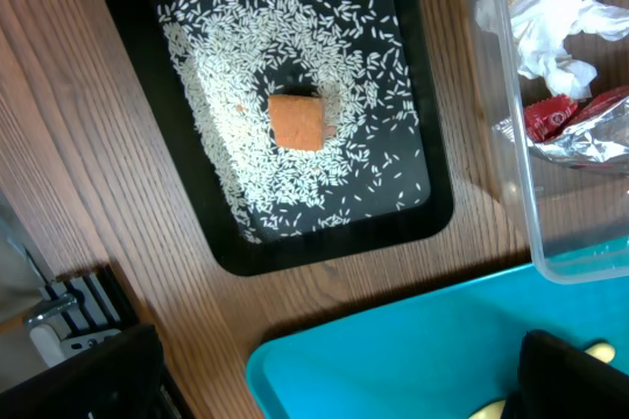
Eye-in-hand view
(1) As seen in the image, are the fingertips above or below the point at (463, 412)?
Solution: above
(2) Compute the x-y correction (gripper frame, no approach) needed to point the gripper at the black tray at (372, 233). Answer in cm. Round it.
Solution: 3 centimetres to the right and 8 centimetres down
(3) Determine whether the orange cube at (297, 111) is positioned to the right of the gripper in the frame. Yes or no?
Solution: no
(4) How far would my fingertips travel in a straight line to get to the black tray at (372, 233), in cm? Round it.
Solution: about 22 centimetres
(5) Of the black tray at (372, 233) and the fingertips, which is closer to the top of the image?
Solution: the black tray at (372, 233)
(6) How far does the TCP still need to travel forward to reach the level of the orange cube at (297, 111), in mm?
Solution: about 197 millimetres
